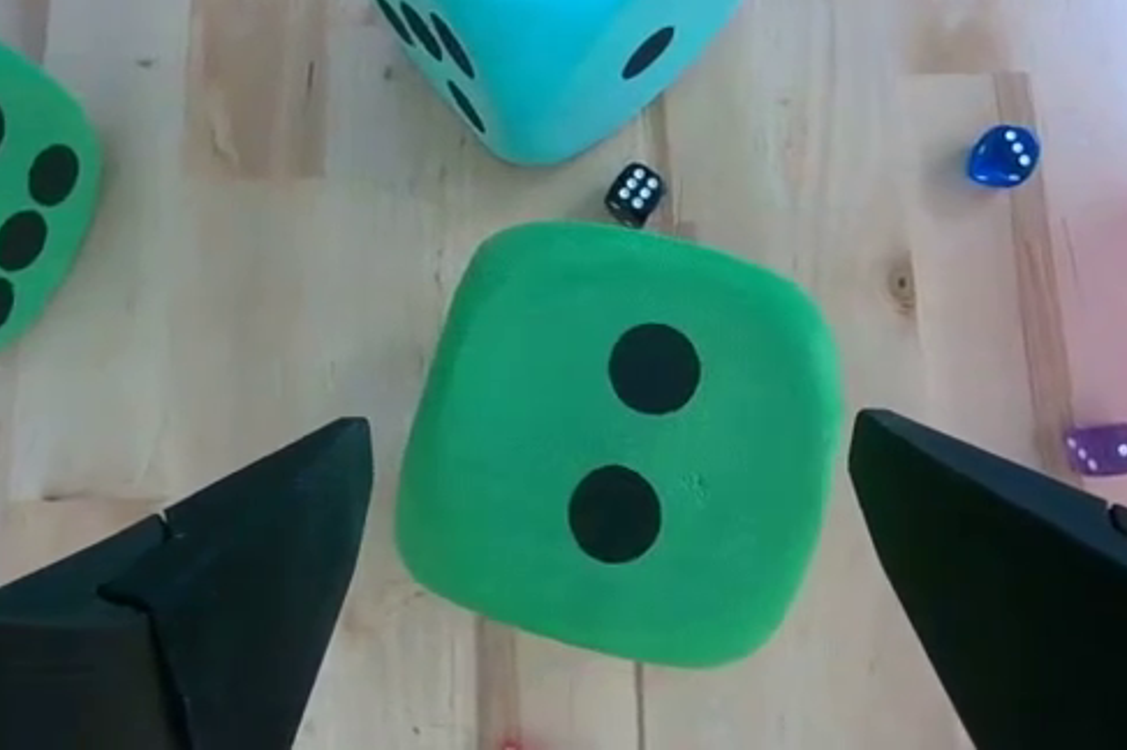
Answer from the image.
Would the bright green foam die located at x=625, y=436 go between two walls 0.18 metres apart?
yes
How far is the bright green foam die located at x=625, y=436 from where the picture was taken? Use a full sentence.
The camera is separated from the bright green foam die located at x=625, y=436 by 5.4 inches.
